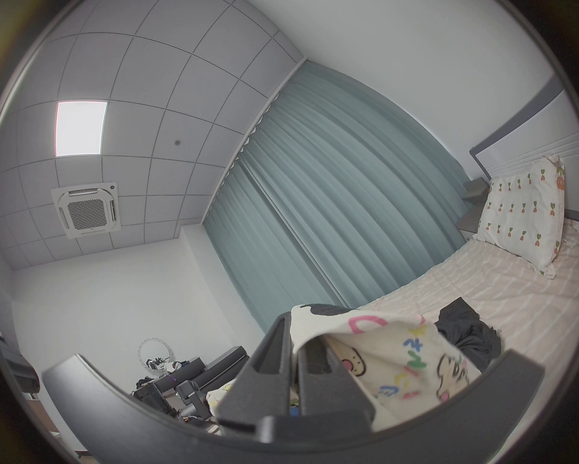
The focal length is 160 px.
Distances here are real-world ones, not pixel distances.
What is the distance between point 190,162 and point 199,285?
202.8 centimetres

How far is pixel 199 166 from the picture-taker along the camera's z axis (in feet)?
6.41

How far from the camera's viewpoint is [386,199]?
4.035 ft

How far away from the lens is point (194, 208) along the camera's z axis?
8.440 ft

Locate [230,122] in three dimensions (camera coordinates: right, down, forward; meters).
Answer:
(-0.759, -1.413, 1.704)

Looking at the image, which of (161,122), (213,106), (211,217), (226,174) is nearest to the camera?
(161,122)

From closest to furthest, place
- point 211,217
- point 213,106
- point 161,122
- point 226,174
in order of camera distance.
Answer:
point 161,122, point 213,106, point 226,174, point 211,217

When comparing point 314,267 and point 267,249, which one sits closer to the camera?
point 314,267

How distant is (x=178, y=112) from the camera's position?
1188 mm

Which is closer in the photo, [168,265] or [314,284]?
[314,284]

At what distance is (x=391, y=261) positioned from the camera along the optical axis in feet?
4.14

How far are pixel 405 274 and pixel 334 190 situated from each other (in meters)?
1.04

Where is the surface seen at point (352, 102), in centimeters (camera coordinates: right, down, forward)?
(63.7, -128.8, 121.9)

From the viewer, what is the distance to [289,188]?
1.77m

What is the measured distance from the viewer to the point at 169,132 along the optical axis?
130.1 cm

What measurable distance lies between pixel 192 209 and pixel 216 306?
1.75 metres

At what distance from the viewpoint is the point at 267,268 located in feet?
6.97

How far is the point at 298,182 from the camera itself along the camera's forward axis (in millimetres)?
1692

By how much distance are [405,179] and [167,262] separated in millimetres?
3657

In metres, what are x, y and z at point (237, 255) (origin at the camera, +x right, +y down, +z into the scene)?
(-0.841, 0.384, 2.469)

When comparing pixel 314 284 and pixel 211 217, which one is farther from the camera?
pixel 211 217

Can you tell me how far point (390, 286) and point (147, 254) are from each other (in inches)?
145.86

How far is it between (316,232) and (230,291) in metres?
1.88
